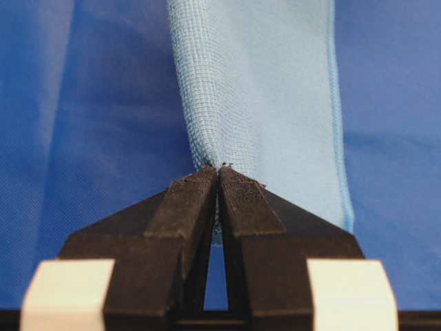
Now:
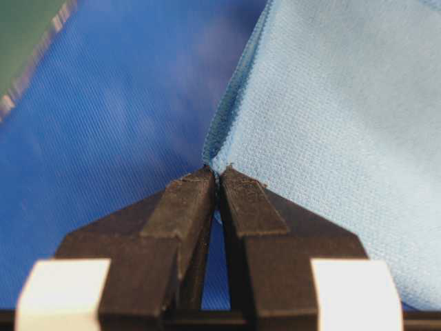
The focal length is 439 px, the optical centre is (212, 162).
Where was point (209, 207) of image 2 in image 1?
on the gripper
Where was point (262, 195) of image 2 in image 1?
on the gripper
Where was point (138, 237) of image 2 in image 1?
on the gripper
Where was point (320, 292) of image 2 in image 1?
on the gripper
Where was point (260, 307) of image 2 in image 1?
on the gripper
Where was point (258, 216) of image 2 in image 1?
on the gripper
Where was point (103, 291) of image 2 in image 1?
on the gripper
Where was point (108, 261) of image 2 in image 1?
on the gripper
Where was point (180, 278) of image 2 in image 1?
on the gripper
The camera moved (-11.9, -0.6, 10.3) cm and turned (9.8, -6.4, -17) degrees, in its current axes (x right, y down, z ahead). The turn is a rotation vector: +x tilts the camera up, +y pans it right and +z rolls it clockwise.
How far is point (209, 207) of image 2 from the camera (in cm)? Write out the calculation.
Match in image 1: it moves with the camera, so can't triangulate
Depth ≈ 13.8 cm
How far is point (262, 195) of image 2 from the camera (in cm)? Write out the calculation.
Match in image 1: it moves with the camera, so can't triangulate
Depth ≈ 12.3 cm
